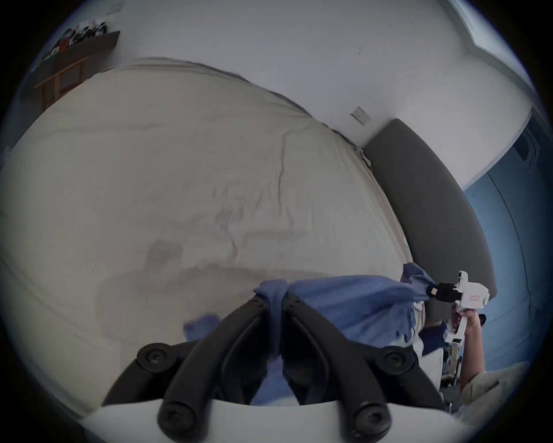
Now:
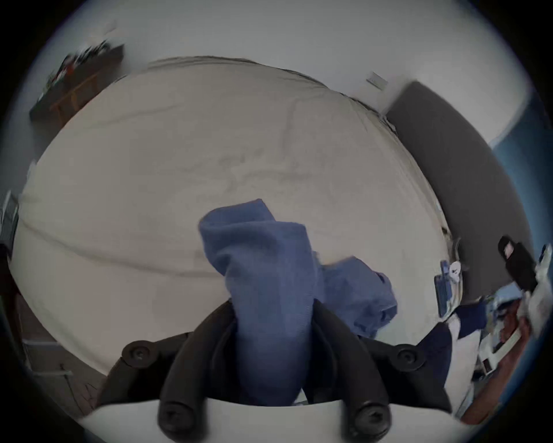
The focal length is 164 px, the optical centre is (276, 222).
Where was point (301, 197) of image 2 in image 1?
[298, 255]
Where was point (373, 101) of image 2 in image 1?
[352, 134]
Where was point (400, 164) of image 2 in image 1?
[373, 204]
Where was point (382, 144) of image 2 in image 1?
[359, 183]
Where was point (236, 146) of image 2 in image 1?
[235, 192]
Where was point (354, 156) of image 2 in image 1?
[338, 202]
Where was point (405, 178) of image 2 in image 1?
[377, 218]
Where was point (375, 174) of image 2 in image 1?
[354, 219]
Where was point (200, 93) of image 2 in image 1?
[194, 109]
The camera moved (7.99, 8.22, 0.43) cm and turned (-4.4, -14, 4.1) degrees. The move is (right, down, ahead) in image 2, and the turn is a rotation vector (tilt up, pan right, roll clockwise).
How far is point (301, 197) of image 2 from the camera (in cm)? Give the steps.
Same point in image 1: (298, 255)
Lens distortion: small
Without the rotation = (298, 255) rotated by (4.4, 14, -4.1) degrees = (343, 241)
Parallax in y = 241 - 197 = 44 px
Pixels from centre = 241 - 222 = 19 px
Depth = (focal length × move down - pixels from centre × move ahead) / parallax = (164 × 8.22 - 19 × 0.43) / 44 = (1348.08 - 8.17) / 44 = 1339.91 / 44 = 30.5 cm
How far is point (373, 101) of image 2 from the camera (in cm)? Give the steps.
Same point in image 1: (352, 134)
Lens distortion: too large to triangulate
Depth ≈ 94.4 cm
